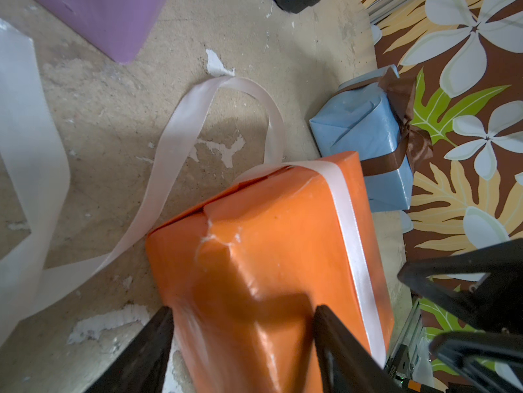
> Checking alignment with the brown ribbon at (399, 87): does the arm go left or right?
For the brown ribbon at (399, 87), it's right.
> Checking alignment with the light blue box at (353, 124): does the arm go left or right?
For the light blue box at (353, 124), it's right.
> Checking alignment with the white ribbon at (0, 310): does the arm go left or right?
For the white ribbon at (0, 310), it's left.
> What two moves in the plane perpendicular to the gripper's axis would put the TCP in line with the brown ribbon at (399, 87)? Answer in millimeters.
It's 152 millimeters right and 78 millimeters up.
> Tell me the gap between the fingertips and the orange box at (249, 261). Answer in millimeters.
Estimated at 37 millimeters.
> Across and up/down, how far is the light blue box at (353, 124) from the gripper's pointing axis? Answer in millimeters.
It's 115 millimeters right and 44 millimeters up.
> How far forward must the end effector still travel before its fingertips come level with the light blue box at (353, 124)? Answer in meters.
Approx. 0.180 meters.
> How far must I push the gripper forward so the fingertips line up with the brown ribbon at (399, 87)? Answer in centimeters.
About 17.7 centimeters along the axis.
